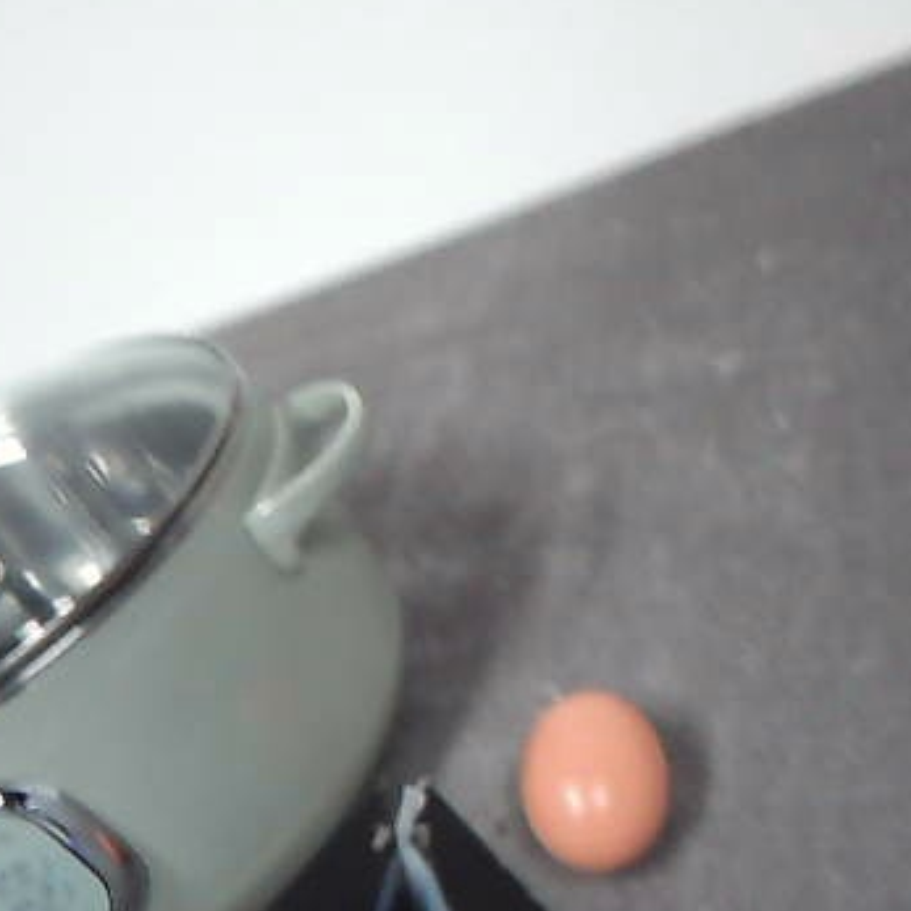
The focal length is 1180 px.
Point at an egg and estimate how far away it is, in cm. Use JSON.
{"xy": [597, 767], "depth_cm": 33.8}
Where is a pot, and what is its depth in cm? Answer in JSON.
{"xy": [35, 699], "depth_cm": 31.7}
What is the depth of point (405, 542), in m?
0.539
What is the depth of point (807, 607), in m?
0.392
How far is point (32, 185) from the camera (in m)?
0.852
